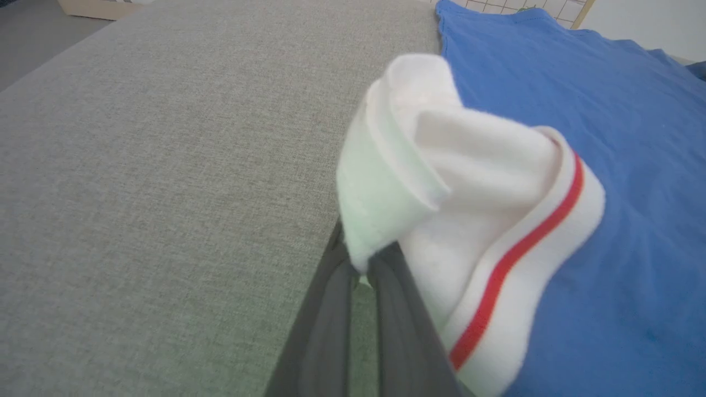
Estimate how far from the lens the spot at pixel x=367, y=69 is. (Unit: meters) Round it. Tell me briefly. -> The range from the camera to the spot at pixel x=367, y=69 is 0.20 meters.
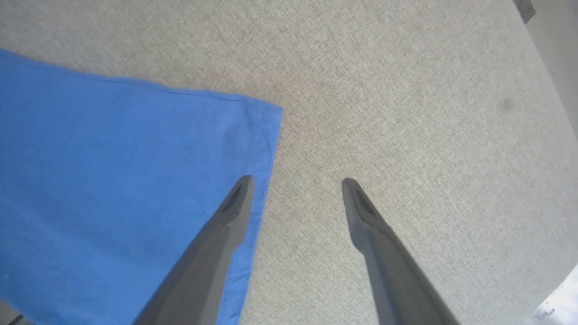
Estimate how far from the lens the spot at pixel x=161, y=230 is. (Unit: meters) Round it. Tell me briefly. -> The range from the camera to the spot at pixel x=161, y=230 is 0.16 meters.
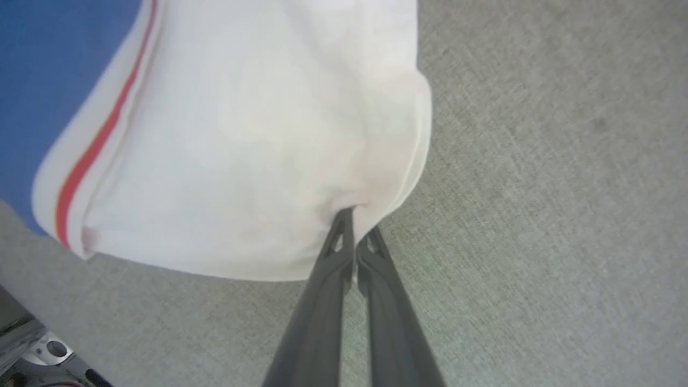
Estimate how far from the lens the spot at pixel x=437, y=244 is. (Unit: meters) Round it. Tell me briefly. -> The range from the camera to the spot at pixel x=437, y=244 is 0.10 meters.
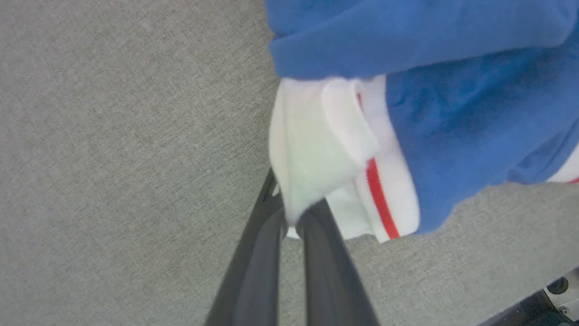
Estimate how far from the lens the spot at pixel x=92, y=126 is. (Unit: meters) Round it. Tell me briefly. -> The range from the camera to the spot at pixel x=92, y=126 is 0.13 meters.
